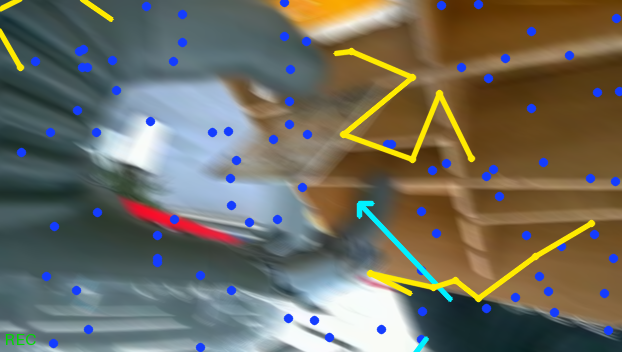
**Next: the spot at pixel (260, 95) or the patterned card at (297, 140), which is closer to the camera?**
The patterned card at (297, 140)

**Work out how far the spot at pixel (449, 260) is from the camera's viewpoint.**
19.4 centimeters

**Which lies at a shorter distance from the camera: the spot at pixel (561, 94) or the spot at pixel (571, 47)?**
The spot at pixel (571, 47)

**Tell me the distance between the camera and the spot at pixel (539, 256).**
16.8 centimeters

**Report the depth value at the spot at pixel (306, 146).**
10.8 centimeters

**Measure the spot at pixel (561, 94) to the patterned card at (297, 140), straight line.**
10.6 centimeters

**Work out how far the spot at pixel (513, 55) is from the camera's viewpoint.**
9.3 centimeters

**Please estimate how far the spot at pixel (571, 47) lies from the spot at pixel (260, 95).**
12.1 centimeters

